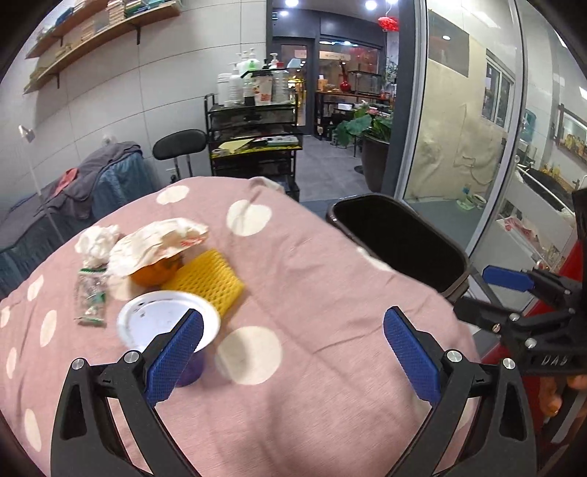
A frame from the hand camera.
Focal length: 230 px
The spot at pixel <463, 145> appears at a camera distance of 1.453 m.
Relative to the camera, the spot at pixel <476, 264> sits at a depth of 1.037 m.
Of the spot at pixel <108, 180> and the spot at pixel <414, 171>, the one sitting further away is the spot at pixel <414, 171>.
The depth of the spot at pixel <449, 377> is 0.053 m.
Judging by eye, the spot at pixel <175, 228> is 0.204 m from the camera.
Judging by eye, the spot at pixel <426, 378> is 0.061 m from the camera.
